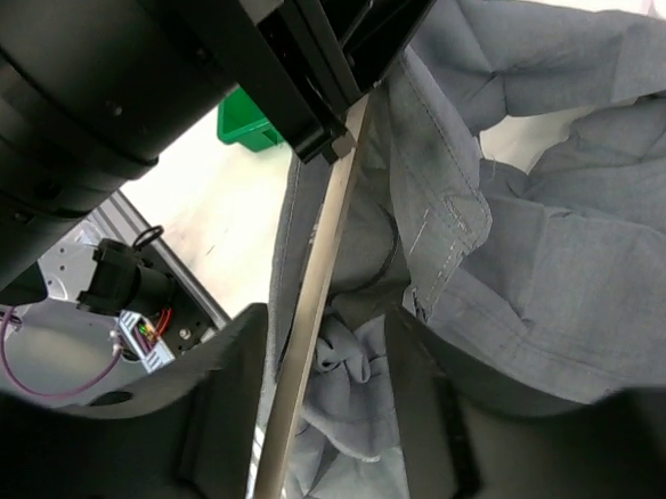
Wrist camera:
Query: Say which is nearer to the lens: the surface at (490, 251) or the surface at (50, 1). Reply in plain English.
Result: The surface at (50, 1), by the look of it.
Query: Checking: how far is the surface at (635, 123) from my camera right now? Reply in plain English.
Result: I'd estimate 377 mm.
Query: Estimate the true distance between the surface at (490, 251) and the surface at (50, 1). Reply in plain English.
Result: Just about 372 mm.
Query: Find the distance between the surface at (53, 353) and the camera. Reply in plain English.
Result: Depth: 700 mm.
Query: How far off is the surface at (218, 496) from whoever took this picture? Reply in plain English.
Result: The surface at (218, 496) sits about 86 mm away.
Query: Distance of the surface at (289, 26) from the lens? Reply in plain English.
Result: Estimated at 100 mm.
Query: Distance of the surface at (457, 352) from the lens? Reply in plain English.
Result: 98 mm.
